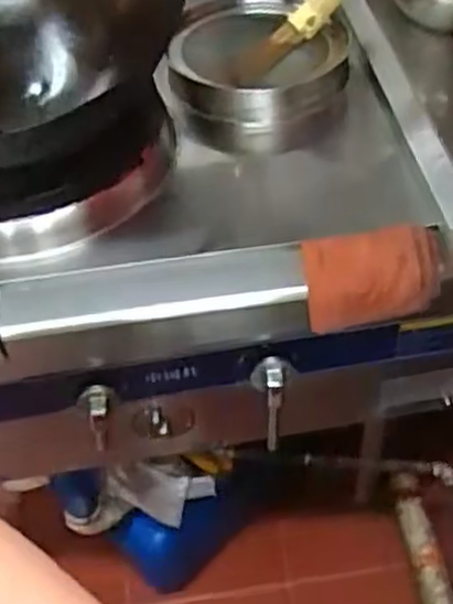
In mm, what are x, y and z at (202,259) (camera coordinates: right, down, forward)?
(-30, -55, 992)

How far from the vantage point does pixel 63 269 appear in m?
1.030

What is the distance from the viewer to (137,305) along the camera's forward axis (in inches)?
36.49

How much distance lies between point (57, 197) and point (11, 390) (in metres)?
0.258

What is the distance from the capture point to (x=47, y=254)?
106.0 cm

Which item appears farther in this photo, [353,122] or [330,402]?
[353,122]

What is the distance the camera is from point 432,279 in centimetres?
91.4

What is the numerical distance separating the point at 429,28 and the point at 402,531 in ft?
3.065

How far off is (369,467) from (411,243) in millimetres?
592

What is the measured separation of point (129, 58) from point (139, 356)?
0.480 m

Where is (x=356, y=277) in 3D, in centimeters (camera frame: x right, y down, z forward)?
(15.5, -3.0, 91.4)

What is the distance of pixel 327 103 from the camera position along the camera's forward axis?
1.292m

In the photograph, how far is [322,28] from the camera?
132.2cm

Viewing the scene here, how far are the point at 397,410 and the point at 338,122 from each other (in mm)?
510

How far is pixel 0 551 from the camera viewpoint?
0.403 m

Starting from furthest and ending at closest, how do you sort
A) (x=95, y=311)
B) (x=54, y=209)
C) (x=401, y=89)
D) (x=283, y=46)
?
1. (x=401, y=89)
2. (x=283, y=46)
3. (x=54, y=209)
4. (x=95, y=311)

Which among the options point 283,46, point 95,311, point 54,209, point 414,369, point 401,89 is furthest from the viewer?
point 401,89

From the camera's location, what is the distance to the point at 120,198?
1.074 meters

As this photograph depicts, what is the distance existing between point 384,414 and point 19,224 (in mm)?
624

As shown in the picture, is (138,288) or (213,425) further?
(213,425)

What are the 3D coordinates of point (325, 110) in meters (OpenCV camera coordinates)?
(0.170, -0.328, 1.301)

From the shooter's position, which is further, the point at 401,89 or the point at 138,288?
the point at 401,89

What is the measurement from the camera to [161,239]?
1074 mm
